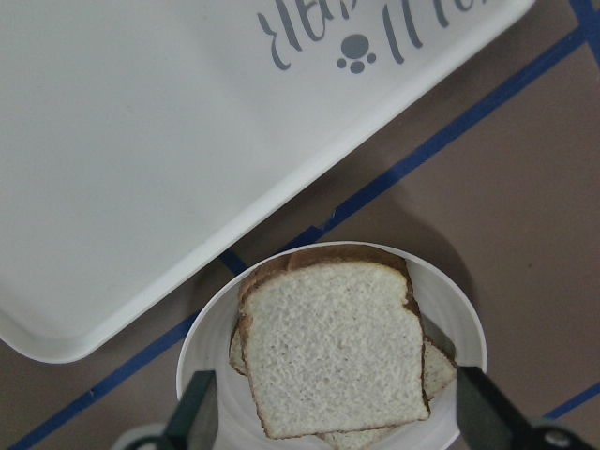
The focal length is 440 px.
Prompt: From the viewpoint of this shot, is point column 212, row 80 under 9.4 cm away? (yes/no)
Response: no

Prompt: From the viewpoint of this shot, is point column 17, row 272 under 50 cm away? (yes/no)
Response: yes

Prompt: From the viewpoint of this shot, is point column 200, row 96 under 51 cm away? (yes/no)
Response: yes

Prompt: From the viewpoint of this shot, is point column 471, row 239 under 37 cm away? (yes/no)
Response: yes

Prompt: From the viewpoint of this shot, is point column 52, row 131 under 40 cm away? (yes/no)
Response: yes

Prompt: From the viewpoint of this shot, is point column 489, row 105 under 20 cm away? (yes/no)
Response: no

